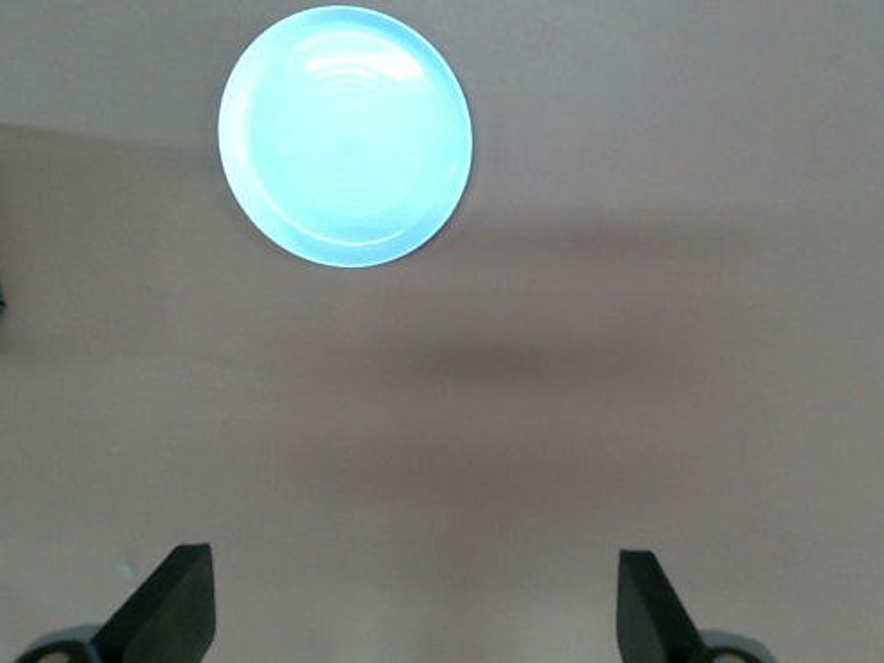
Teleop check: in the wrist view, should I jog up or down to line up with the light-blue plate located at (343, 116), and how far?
up by 16.6 centimeters
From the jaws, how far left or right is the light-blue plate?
left by 7.8 centimeters
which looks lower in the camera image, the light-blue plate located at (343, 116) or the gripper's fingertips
the gripper's fingertips
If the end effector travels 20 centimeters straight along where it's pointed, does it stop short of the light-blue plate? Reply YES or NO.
YES
